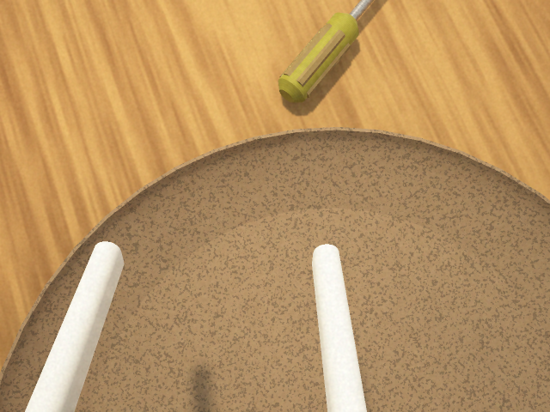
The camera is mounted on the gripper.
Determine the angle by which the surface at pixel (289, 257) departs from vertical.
90°.
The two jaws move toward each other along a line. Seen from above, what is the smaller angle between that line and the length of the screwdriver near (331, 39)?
52°.
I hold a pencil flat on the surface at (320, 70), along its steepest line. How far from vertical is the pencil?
37°.
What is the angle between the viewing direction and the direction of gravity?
11°.
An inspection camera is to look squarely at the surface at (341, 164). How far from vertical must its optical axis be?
32°.
